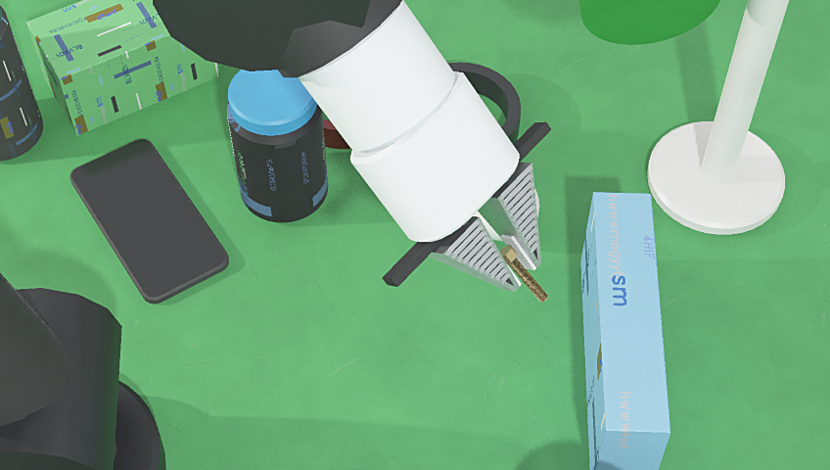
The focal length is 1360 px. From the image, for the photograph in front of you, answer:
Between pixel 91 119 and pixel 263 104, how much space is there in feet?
0.668

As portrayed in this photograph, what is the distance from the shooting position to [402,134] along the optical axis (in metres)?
0.689

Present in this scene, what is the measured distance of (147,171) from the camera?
1071 millimetres

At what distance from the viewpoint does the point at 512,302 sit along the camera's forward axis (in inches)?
39.84

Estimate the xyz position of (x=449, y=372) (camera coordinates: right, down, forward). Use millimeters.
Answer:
(25, 99, 977)

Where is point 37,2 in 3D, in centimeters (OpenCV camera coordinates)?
(-33.0, -20.3, 119.0)

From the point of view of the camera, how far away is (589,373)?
95.1 cm

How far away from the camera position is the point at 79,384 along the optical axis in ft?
2.677

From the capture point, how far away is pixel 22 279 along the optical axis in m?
1.023

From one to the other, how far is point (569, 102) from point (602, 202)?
0.625 feet

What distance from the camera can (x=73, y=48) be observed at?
1.064 m

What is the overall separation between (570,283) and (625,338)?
13.6 cm

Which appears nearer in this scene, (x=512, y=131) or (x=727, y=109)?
(x=727, y=109)

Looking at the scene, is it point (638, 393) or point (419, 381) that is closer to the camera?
point (638, 393)

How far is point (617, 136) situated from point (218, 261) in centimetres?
33.7

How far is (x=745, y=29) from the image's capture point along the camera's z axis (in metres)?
0.928

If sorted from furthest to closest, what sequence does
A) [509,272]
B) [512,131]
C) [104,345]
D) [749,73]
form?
[512,131]
[749,73]
[104,345]
[509,272]
